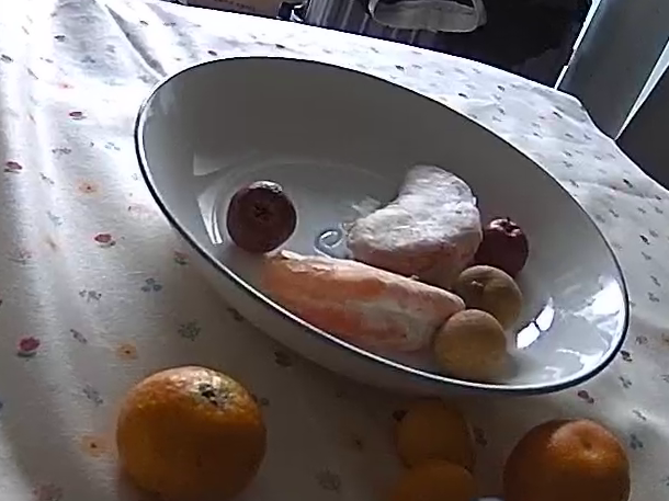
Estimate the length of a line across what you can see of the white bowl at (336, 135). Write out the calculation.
True size ≈ 19.8 cm
Edge pixels: (139, 113), (617, 352)
Size in the image = √((617 − 139)² + (352 − 113)²) = 534 px
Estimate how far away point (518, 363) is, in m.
0.29
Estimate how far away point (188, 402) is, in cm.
20.9
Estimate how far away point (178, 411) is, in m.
0.21
